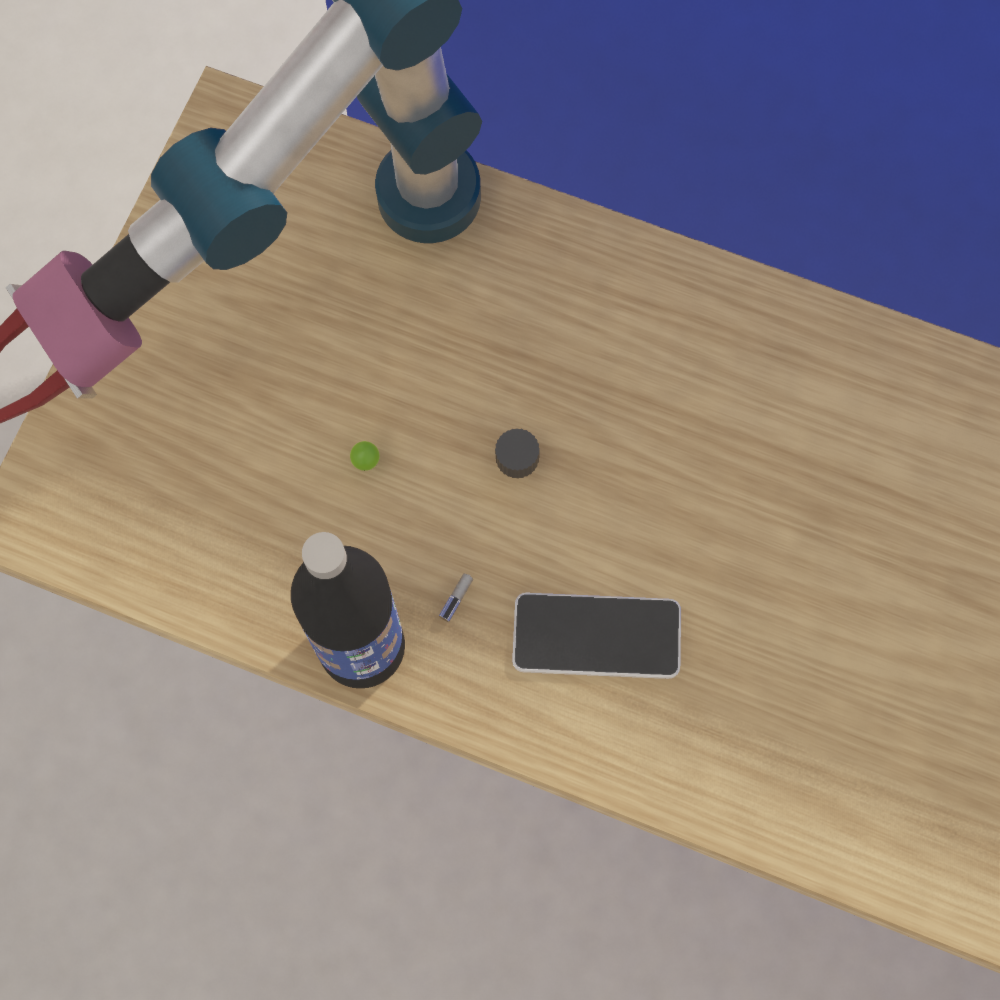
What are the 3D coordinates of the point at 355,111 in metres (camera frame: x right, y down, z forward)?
(-0.185, -0.497, 2.202)

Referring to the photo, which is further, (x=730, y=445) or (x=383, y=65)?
(x=730, y=445)

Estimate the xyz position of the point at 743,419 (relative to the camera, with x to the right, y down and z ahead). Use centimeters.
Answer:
(22.1, -7.3, 155.9)

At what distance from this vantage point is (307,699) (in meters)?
2.44

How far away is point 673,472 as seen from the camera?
5.067 feet

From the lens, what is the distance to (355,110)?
2200 millimetres

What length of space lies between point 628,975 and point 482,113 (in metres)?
1.15

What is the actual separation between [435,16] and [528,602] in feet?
1.66

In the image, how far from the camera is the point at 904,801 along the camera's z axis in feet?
4.77

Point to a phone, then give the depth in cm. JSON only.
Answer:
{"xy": [597, 635], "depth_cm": 149.2}

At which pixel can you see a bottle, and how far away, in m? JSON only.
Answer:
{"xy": [347, 612], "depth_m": 1.288}

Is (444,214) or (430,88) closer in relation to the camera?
(430,88)

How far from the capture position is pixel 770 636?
1498 mm

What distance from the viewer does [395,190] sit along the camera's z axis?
1.59 metres

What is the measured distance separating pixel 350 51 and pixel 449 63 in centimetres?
73.5

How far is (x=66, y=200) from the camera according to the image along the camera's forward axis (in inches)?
105.71

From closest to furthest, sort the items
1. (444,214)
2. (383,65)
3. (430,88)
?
1. (383,65)
2. (430,88)
3. (444,214)

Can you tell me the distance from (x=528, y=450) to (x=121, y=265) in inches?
15.52

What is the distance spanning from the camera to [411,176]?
1534mm
